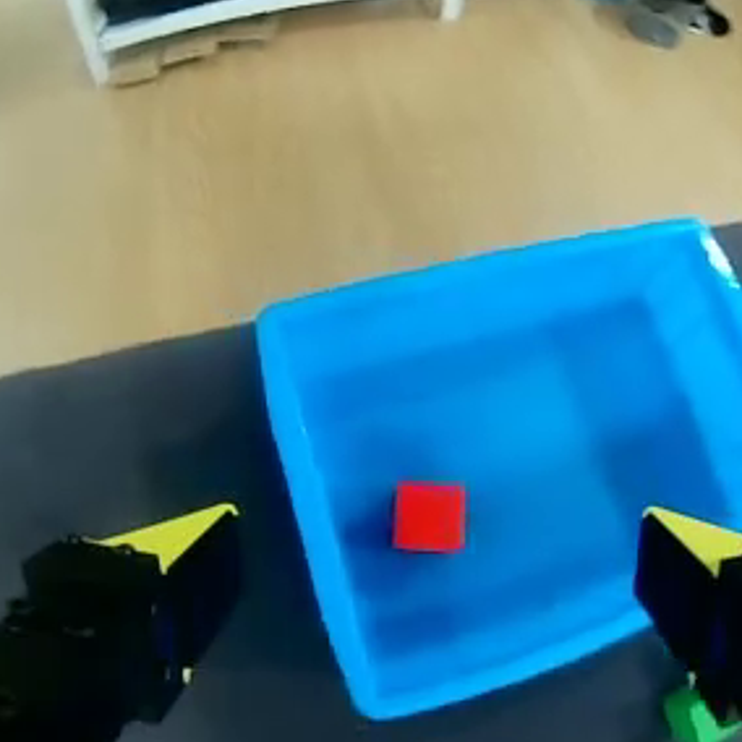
[request] If a list named the red cube at [427, 505] as the compact one and the blue plastic box at [589, 380] as the bulky one, would the list contain an error?
[reply] no
[request] If I'm setting the red cube at [427, 505] down, will it need more room than the blue plastic box at [589, 380]?
[reply] no
